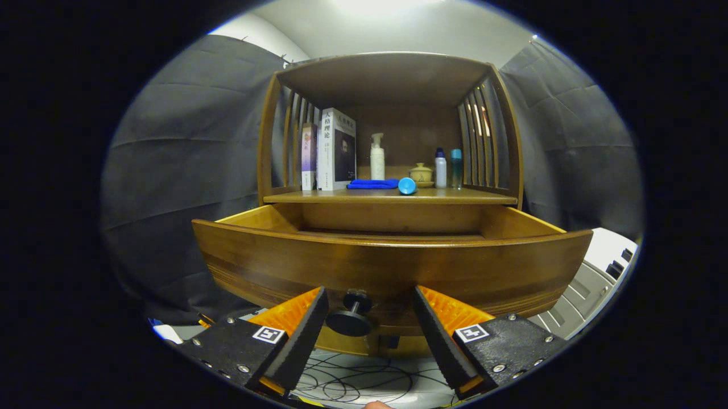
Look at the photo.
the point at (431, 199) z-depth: 31.9 cm.
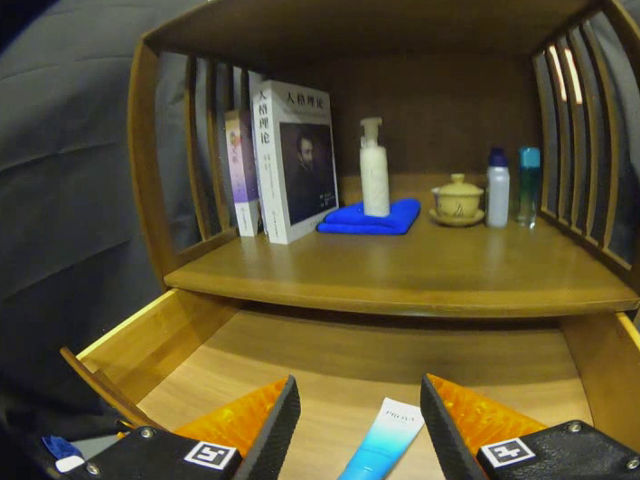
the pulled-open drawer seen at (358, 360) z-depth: 32.3 cm.
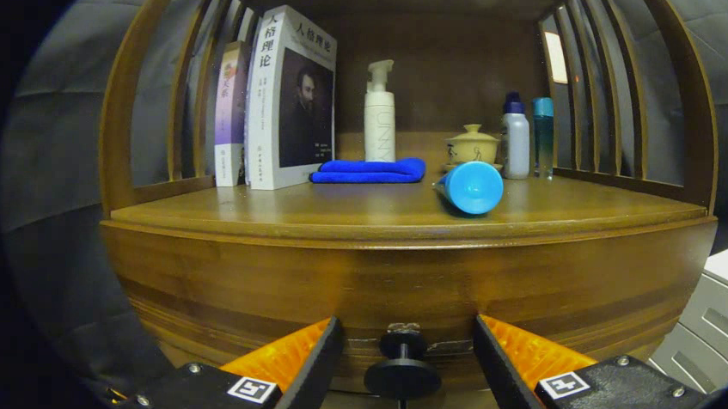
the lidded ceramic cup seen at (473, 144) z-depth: 35.0 cm.
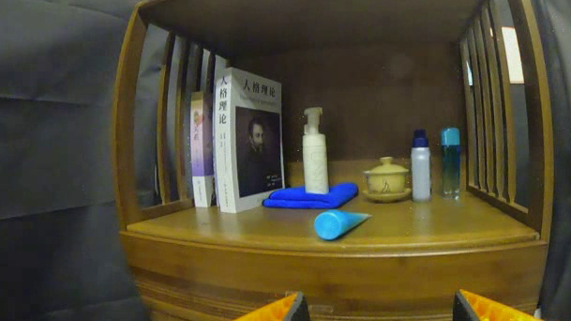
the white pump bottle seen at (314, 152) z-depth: 58.0 cm.
